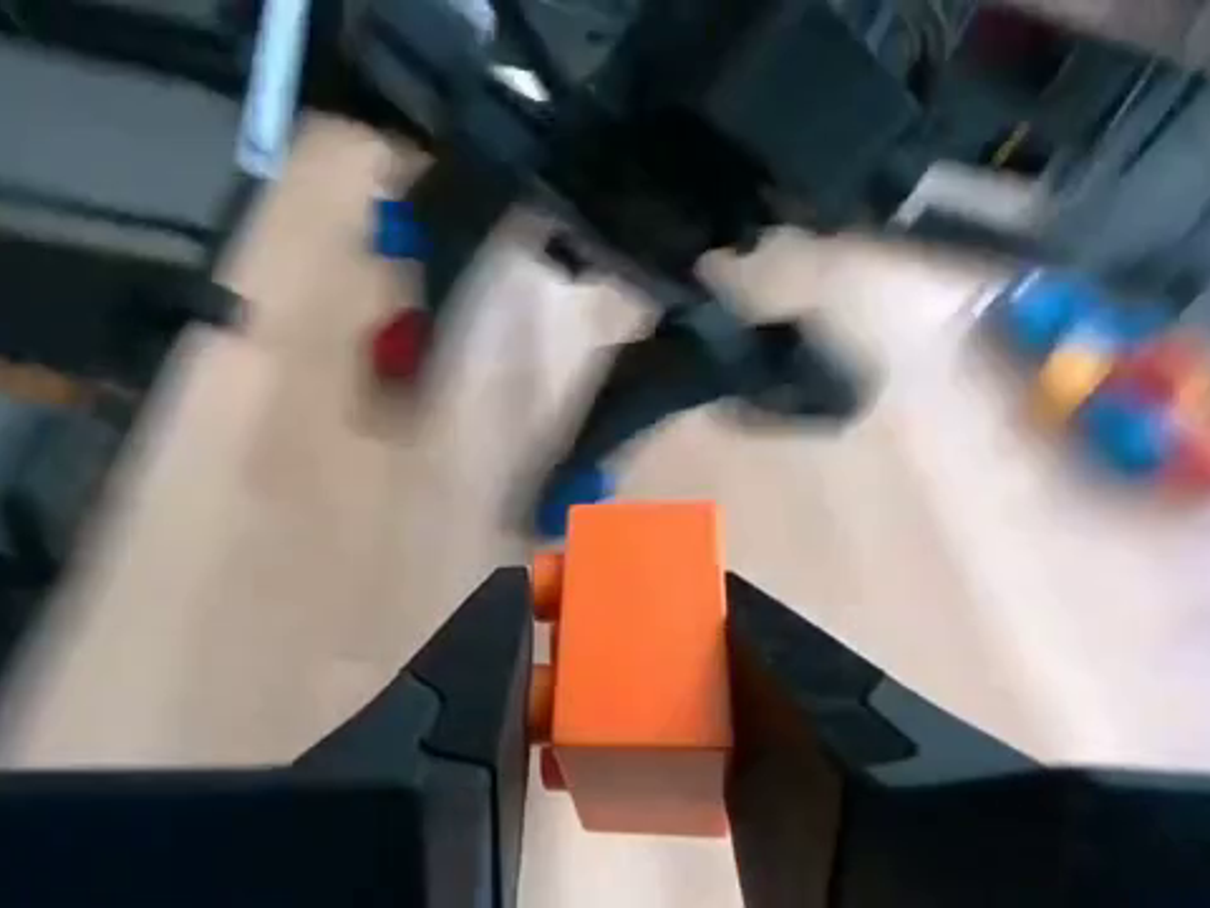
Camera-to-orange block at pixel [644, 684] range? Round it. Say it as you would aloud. Eight centimetres.
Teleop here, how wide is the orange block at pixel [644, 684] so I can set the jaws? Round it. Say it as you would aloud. Two centimetres.
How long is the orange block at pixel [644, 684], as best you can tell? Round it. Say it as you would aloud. Four centimetres.
